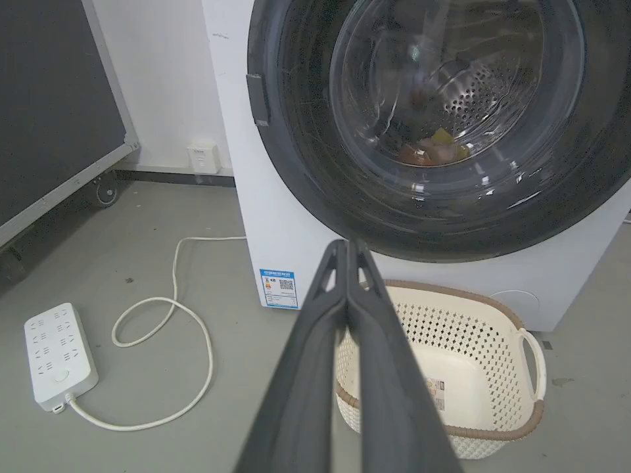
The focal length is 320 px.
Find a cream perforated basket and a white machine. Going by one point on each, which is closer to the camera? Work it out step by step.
Cream perforated basket: at (466, 332), depth ~ 60.6 cm
White machine: at (451, 127), depth ~ 46.4 cm
Depths: 46.4 < 60.6
Closer to the camera: white machine
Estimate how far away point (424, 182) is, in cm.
50.3
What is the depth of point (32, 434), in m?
0.511
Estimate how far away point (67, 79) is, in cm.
83.8
